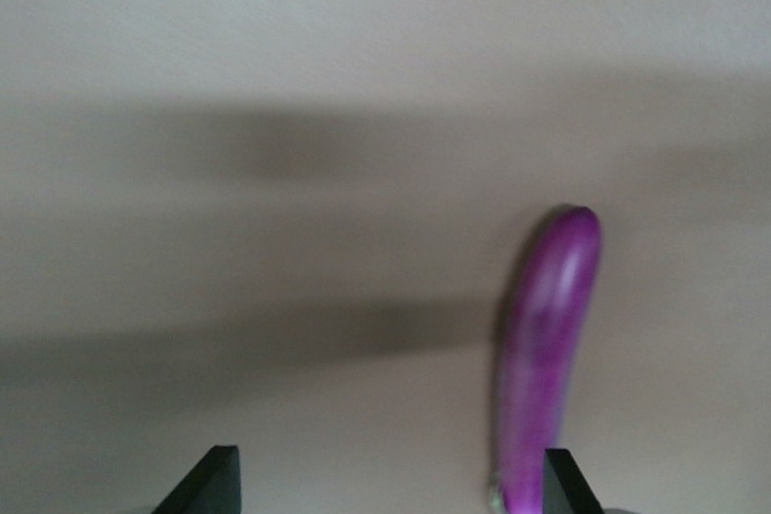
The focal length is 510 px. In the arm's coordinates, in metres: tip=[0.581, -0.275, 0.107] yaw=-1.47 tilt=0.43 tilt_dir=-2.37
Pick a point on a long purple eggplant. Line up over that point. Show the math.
Long purple eggplant: at (551, 292)
Going straight down, the gripper lands at: (344, 303)
Error right in the image ≈ 0.100 m
Error up in the image ≈ 0.005 m
Image right, in the arm's axes = (cos(yaw), sin(yaw)) = (cos(-1.47), sin(-1.47)) = (0.101, -0.995)
Image up, in the arm's axes = (-sin(yaw), cos(yaw)) = (0.995, 0.101)
Move = error right * image right + error up * image up = 0.100 * (0.101, -0.995) + 0.005 * (0.995, 0.101) = (0.015, -0.099) m
Goal = tip + move = (0.581, -0.275) + (0.015, -0.099) = (0.596, -0.374) m
Length of the move = sqrt(0.015^2 + (-0.099)^2) = 0.100 m
Lined up before the move (within 0.02 m)? 0.100 >= 0.02, so no
